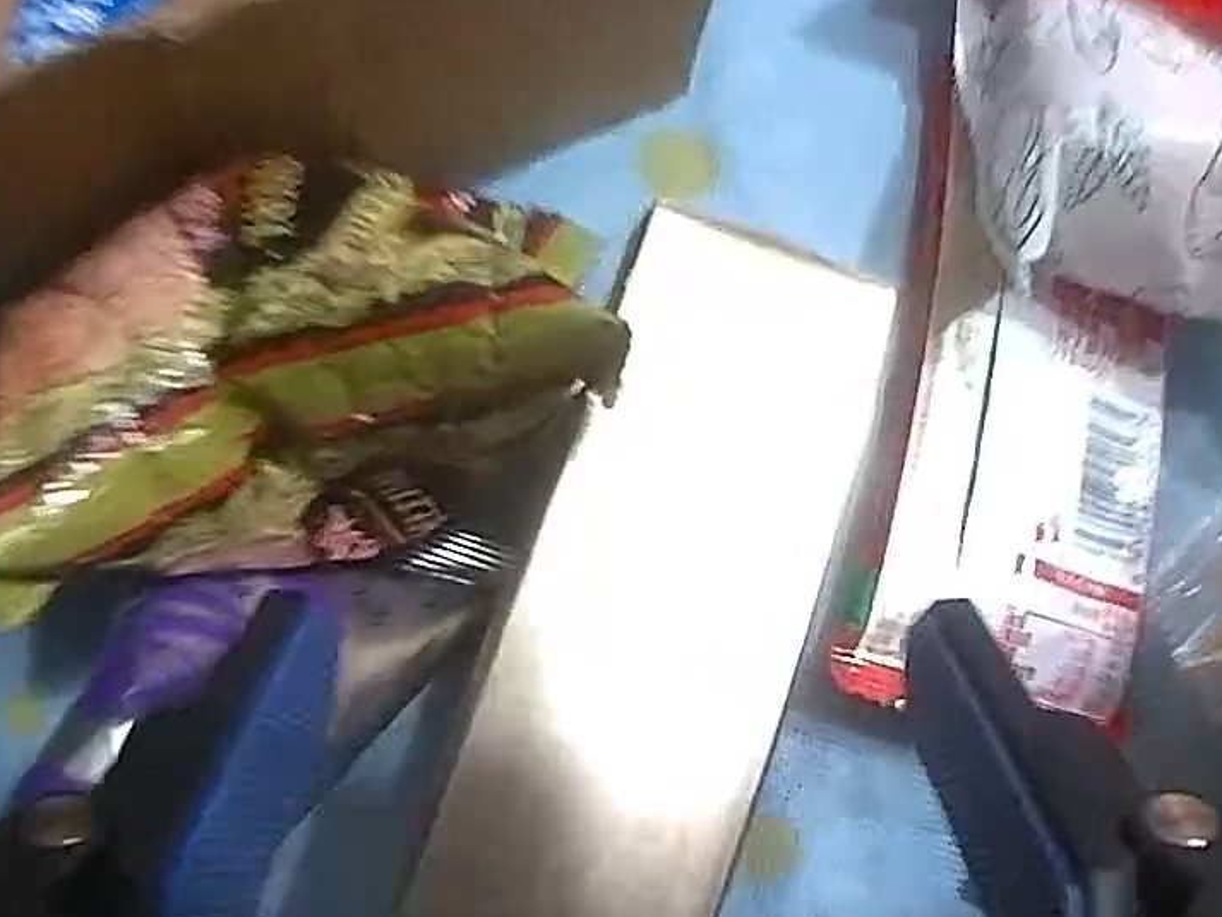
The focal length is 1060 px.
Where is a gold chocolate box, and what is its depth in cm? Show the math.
Location: (665, 631)
Edges: (520, 578), (796, 671)
Size in pixels = √((796 − 520)² + (671 − 578)²) = 291 px
True size ≈ 3.5 cm
Distance = focal length × true size ÷ size in pixels = 1060 × 3.5 ÷ 291 = 12.7 cm
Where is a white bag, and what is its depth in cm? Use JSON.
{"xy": [1162, 168], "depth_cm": 14.9}
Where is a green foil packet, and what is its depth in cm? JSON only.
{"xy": [271, 408], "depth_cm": 11.9}
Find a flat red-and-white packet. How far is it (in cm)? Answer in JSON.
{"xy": [1042, 477], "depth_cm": 16.7}
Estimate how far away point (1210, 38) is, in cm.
16.6
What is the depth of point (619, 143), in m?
0.193
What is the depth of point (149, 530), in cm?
11.1
